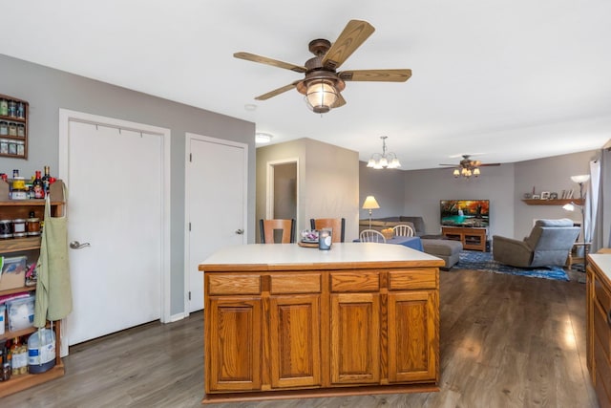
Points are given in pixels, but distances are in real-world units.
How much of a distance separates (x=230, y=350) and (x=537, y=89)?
343cm

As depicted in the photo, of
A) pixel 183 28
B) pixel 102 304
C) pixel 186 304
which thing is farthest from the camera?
pixel 186 304

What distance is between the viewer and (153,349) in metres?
2.55

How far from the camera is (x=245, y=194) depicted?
381 cm

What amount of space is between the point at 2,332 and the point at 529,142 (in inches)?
278

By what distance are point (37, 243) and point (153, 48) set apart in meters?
1.64

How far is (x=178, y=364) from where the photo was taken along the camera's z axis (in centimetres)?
232

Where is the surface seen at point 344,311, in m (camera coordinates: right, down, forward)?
(0.25, 0.68, 1.88)

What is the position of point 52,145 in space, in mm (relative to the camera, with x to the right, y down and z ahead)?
(-2043, -469, 2373)

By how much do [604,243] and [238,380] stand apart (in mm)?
6458

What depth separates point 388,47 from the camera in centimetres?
206

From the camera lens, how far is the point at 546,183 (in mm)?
6902

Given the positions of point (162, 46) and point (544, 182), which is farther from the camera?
point (544, 182)

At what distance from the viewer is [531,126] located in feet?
13.4

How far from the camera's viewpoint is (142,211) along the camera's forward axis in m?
2.97

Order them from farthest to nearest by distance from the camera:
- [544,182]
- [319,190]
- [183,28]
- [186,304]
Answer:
[544,182], [319,190], [186,304], [183,28]

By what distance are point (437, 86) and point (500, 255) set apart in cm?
445

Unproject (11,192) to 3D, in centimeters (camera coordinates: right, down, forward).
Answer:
(-207, -8, 208)

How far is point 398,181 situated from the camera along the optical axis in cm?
934

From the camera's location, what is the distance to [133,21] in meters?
1.78

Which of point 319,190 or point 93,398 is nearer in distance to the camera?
point 93,398

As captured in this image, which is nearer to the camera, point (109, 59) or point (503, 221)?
point (109, 59)

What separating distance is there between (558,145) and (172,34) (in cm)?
661
